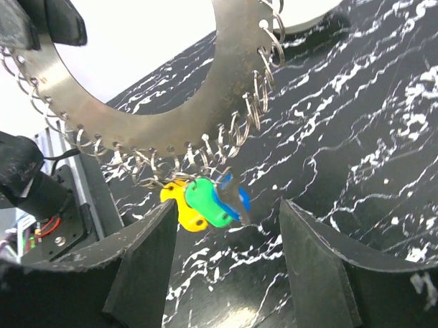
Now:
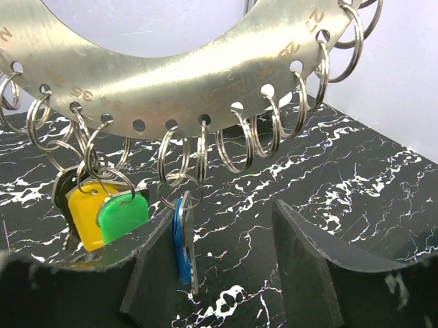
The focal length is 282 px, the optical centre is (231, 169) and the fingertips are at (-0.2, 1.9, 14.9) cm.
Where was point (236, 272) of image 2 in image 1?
[303, 199]
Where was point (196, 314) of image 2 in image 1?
[267, 243]
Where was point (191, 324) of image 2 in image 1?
[263, 252]
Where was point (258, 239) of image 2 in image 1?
[324, 162]
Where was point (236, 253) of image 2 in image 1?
[301, 181]
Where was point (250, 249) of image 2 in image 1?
[315, 174]
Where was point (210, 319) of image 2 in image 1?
[280, 246]
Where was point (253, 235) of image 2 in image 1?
[318, 159]
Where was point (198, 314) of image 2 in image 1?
[269, 242]
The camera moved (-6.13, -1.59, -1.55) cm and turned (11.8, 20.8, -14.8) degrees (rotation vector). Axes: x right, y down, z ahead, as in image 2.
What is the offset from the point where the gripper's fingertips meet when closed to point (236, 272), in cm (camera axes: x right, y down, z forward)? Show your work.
Same point in image 1: (303, 199)
Lens distortion: small
With the camera's turn undone = (303, 199) rotated by (-11.8, -20.8, 14.8) degrees = (183, 263)
Disparity in x = 183 - 236 = -53 px
Pixels from centre = 183 - 231 = -48 px
Depth = (focal length * move right - pixels from centre * move ahead) / disparity = (282 * (-6.13) - (-48) * (-1.55)) / (-53) = (-1728.66 - 74.4) / (-53) = -1803.06 / (-53) = 34.0 cm
Right of the camera = (x - centre x) * depth / focal length = (236 - 231) * 34.0 / 282 = 0.6 cm
Down from the camera = (y - centre y) * depth / focal length = (272 - 169) * 34.0 / 282 = 12.4 cm
Offset = (right, down, depth) - fingertips = (0.6, 12.4, 34.0) - (-0.2, 1.9, 14.9) = (0.8, 10.5, 19.1) cm
Between the fingers? no
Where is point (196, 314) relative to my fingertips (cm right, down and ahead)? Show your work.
Same point in image 1: (267, 243)
Lens distortion: small
With the camera's turn undone = (267, 243) rotated by (-11.8, -20.8, 14.8) degrees = (131, 307)
Disparity in x = 131 - 196 = -65 px
Pixels from centre = 131 - 231 = -100 px
Depth = (focal length * move right - pixels from centre * move ahead) / disparity = (282 * (-6.13) - (-100) * (-1.55)) / (-65) = (-1728.66 - 155) / (-65) = -1883.66 / (-65) = 29.0 cm
Right of the camera = (x - centre x) * depth / focal length = (196 - 231) * 29.0 / 282 = -3.6 cm
Down from the camera = (y - centre y) * depth / focal length = (314 - 169) * 29.0 / 282 = 14.9 cm
Offset = (right, down, depth) - fingertips = (-3.6, 14.9, 29.0) - (-0.2, 1.9, 14.9) = (-3.4, 13.0, 14.1) cm
Between the fingers? no
